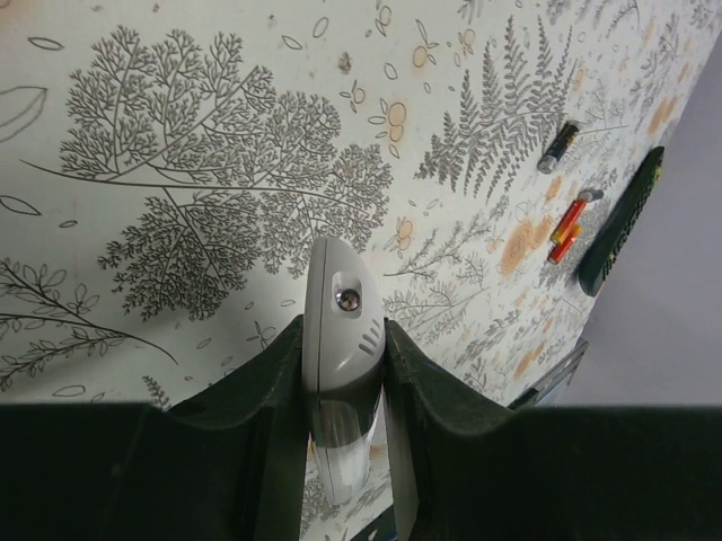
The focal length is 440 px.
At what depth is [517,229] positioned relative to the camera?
323mm

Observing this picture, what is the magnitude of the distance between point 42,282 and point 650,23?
0.431 m

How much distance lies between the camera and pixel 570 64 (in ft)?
0.899

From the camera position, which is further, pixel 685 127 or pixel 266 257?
pixel 685 127

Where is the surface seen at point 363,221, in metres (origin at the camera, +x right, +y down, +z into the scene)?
(0.005, -0.023, 0.196)

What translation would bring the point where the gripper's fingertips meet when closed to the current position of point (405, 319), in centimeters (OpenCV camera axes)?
(3.3, 0.8, 11.1)

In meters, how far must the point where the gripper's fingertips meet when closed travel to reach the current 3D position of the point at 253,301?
0.043

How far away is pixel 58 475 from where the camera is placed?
0.101ft

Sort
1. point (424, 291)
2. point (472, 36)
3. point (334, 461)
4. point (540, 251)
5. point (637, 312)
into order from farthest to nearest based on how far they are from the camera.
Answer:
1. point (637, 312)
2. point (540, 251)
3. point (424, 291)
4. point (472, 36)
5. point (334, 461)

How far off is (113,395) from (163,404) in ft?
0.067

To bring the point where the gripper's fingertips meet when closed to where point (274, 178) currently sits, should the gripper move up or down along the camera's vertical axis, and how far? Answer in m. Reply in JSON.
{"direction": "up", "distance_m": 0.051}

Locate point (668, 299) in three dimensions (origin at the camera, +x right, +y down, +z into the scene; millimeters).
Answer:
(458, 36, 634)

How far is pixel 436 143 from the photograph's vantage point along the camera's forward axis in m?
0.209

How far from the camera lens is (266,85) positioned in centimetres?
13.5

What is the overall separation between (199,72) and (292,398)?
0.090m

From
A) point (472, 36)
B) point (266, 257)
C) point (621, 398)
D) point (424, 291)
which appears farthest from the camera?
point (621, 398)

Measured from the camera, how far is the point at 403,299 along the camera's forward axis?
0.819ft

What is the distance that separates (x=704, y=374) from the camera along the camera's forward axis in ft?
2.044

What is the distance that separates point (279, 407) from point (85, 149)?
0.269ft

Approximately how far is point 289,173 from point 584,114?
0.268m

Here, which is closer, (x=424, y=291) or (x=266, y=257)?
(x=266, y=257)

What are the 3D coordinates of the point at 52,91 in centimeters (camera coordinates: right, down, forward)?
(-6.8, -4.1, 9.9)

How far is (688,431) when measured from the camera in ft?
0.107

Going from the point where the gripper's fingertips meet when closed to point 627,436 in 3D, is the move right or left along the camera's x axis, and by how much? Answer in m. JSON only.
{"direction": "right", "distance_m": 0.022}

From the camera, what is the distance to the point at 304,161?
0.158 meters

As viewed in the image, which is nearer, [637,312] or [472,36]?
[472,36]
